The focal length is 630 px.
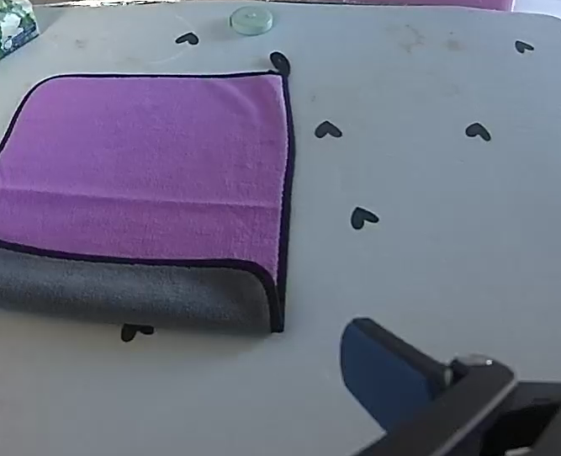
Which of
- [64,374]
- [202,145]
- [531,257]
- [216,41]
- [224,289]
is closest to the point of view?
[64,374]

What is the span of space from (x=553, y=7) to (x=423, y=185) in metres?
2.099

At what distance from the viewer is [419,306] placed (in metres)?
0.486

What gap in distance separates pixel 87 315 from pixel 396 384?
0.392 metres

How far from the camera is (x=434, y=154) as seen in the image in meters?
0.596

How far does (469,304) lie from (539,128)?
248mm

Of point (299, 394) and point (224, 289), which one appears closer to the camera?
point (299, 394)

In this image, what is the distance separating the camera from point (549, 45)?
731 mm

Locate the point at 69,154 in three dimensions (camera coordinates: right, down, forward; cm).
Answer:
(-20.3, -7.1, 57.8)

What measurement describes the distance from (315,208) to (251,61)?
0.225 meters

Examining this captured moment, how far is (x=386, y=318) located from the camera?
478 millimetres

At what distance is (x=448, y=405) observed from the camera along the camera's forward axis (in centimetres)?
8.2

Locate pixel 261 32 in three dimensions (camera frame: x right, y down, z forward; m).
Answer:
(-0.018, -0.233, 0.725)

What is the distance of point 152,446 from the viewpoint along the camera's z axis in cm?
40.4

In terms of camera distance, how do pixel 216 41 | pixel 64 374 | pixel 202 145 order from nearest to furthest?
pixel 64 374 → pixel 202 145 → pixel 216 41

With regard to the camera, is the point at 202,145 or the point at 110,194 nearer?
the point at 110,194

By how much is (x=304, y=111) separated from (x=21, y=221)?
0.981ft

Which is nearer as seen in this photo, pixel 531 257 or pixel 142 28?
pixel 531 257

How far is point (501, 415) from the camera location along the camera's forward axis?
0.085 m

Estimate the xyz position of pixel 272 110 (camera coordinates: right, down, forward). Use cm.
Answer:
(-0.7, -11.8, 62.6)

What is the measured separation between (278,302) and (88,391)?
15.3 centimetres

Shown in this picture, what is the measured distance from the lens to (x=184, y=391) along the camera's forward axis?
43.2cm

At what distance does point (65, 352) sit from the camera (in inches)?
17.54
